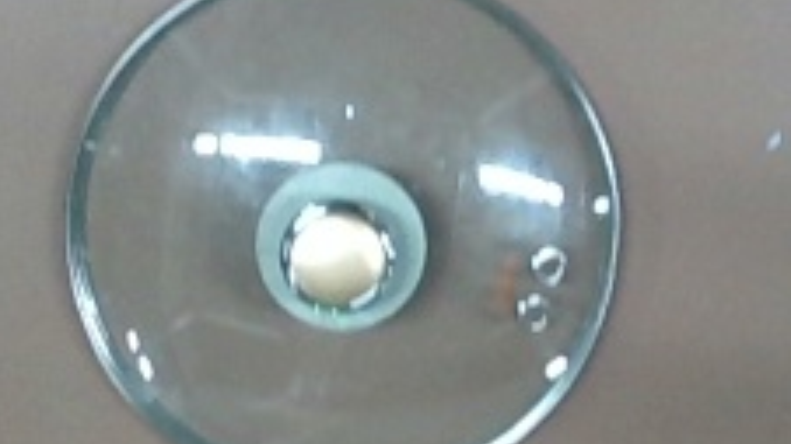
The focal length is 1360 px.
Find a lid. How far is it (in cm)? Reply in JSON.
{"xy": [344, 197], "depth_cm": 54.1}
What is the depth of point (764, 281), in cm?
59.8
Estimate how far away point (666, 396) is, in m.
0.606
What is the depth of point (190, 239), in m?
0.594
